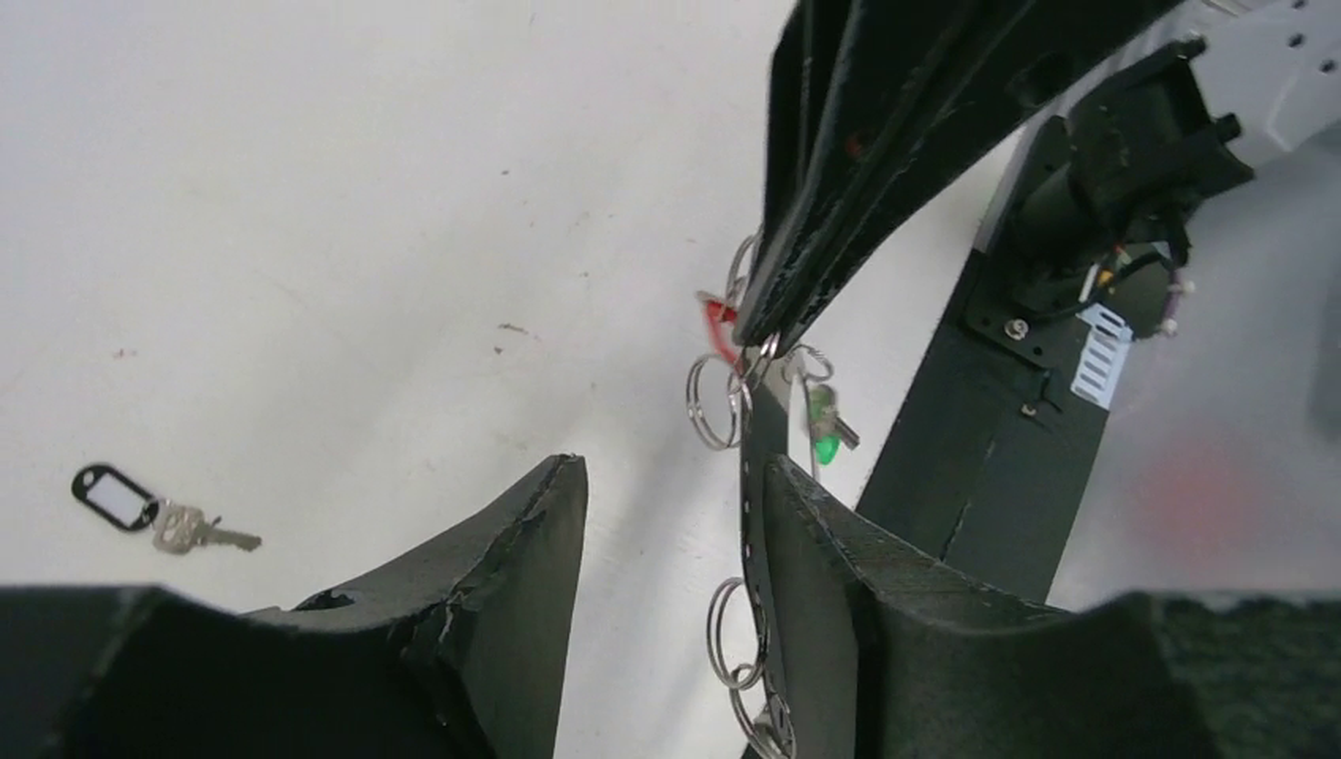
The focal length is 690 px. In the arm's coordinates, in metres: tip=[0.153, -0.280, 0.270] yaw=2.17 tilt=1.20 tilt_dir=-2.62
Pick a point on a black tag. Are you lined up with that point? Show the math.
Black tag: pixel (105, 489)
Going straight down, the gripper lands at: (594, 555)
Error right in the picture ≈ -0.262 m
Error up in the picture ≈ 0.029 m
Picture right, in the arm's axes = (cos(yaw), sin(yaw)) = (cos(2.17), sin(2.17)) = (-0.564, 0.826)
Picture up, in the arm's axes = (-sin(yaw), cos(yaw)) = (-0.826, -0.564)
Move = error right * picture right + error up * picture up = -0.262 * (-0.564, 0.826) + 0.029 * (-0.826, -0.564) = (0.124, -0.233) m
Goal = tip + move = (0.153, -0.280) + (0.124, -0.233) = (0.277, -0.513) m
Length of the move = sqrt(0.124^2 + (-0.233)^2) = 0.264 m
Lined up (within 0.02 m)? 0.264 >= 0.02, so no
